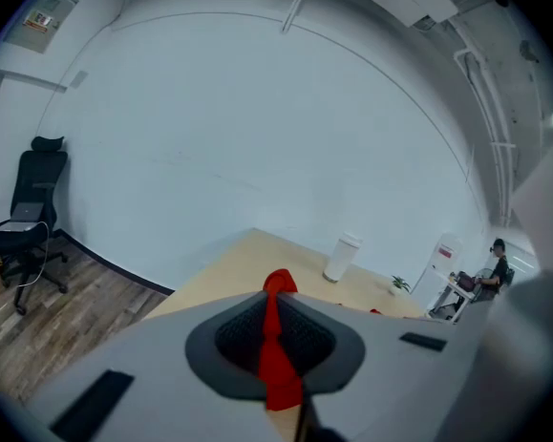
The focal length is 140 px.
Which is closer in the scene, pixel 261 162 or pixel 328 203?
pixel 261 162

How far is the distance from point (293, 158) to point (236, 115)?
1.261 ft

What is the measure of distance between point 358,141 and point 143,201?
1371 millimetres

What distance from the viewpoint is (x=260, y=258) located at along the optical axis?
517 millimetres

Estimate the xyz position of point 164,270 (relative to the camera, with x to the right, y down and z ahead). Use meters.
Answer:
(-0.785, 0.353, 0.827)

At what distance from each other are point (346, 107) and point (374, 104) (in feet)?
0.826

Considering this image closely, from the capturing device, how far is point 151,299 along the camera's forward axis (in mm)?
913

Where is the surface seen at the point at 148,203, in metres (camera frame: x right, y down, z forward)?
(-0.776, -0.107, 0.694)

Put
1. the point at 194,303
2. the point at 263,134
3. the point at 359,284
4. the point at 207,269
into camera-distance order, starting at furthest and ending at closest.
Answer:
the point at 263,134, the point at 359,284, the point at 207,269, the point at 194,303

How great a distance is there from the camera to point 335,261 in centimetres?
50.7

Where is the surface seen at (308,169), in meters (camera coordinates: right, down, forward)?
(0.177, -0.288, 0.775)

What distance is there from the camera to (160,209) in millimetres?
718

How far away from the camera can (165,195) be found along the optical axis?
70.1 centimetres

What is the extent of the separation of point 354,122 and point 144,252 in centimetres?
161.7

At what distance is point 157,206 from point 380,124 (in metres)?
1.519

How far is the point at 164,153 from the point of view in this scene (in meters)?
0.636

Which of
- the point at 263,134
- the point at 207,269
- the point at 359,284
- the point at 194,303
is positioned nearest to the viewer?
the point at 194,303

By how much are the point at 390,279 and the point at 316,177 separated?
2.609 feet

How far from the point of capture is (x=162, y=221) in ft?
2.423

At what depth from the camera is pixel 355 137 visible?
0.755 m

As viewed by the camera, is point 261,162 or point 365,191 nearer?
point 261,162

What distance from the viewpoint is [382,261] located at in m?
1.063

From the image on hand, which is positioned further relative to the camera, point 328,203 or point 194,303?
point 328,203
